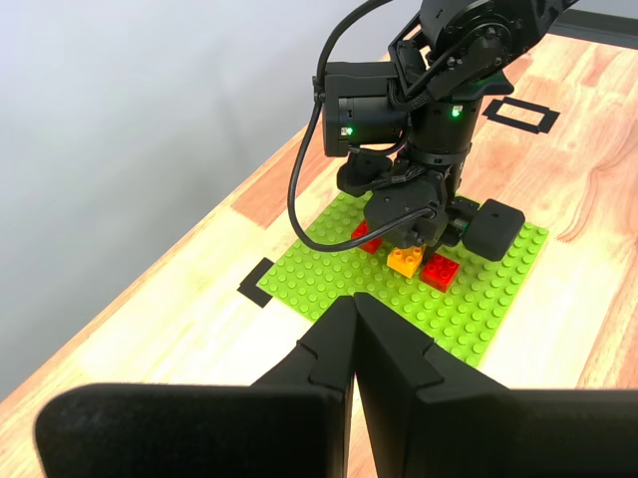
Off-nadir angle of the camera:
38°
